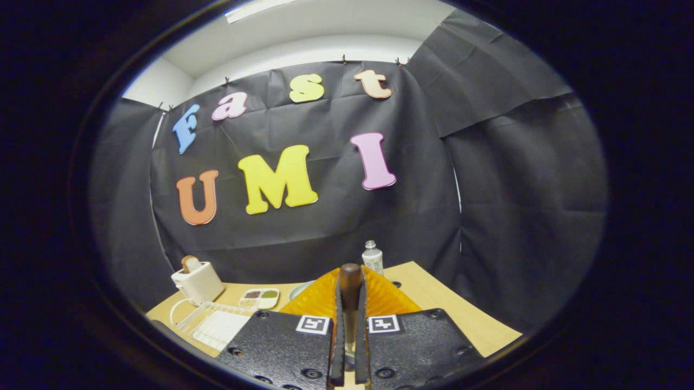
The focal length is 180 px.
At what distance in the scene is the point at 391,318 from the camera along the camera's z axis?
0.063 meters

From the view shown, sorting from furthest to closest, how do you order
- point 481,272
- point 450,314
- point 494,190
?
point 481,272, point 494,190, point 450,314

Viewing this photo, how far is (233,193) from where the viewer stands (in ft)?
2.227

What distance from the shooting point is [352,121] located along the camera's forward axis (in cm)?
79.2

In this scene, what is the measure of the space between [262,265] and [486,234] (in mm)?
1061

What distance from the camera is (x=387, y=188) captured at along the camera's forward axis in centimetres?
80.4

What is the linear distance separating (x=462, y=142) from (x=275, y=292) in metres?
1.105

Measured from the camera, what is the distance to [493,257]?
556 mm

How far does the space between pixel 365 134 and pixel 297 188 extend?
16.90 inches

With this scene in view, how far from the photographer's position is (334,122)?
0.781 metres

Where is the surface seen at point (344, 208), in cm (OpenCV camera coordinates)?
(-3.3, 5.1, 76.6)

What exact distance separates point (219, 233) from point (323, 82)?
1.081 m

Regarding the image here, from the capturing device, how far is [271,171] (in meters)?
0.720

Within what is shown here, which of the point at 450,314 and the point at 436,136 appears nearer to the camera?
the point at 450,314

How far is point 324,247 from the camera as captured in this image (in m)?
0.746

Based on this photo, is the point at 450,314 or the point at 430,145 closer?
the point at 450,314

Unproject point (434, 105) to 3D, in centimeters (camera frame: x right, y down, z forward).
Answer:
(46.4, -60.7, 76.9)

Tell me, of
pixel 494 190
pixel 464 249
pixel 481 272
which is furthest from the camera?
pixel 464 249

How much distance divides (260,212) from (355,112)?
28.59 inches

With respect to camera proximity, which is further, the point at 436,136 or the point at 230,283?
the point at 436,136

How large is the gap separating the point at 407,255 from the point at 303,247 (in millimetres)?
506

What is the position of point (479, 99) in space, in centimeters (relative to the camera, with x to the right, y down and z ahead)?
(53.4, -47.5, 45.2)

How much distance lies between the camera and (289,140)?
73.6cm
